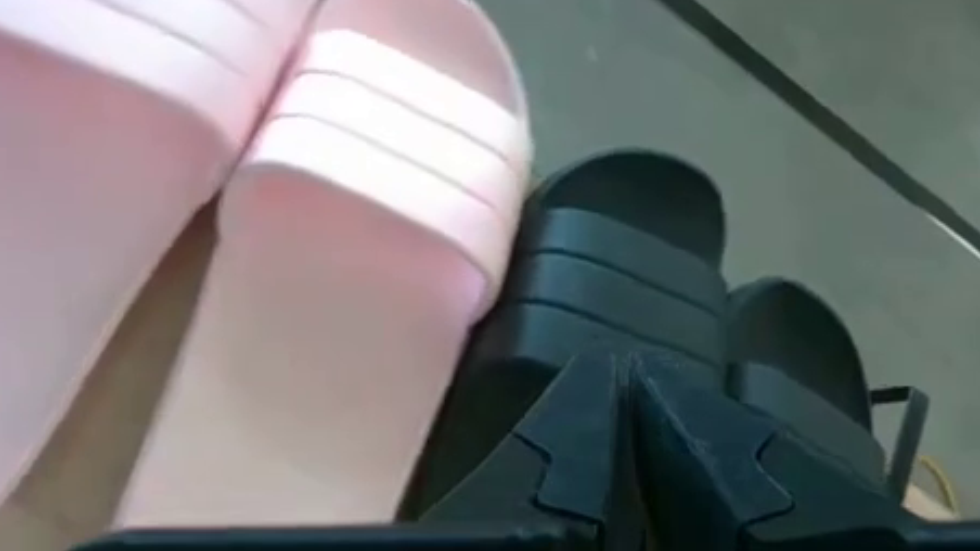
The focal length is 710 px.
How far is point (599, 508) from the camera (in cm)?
6.2
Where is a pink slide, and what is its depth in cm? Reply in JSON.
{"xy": [369, 209], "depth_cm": 21.6}
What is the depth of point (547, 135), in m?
1.45
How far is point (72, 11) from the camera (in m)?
0.19
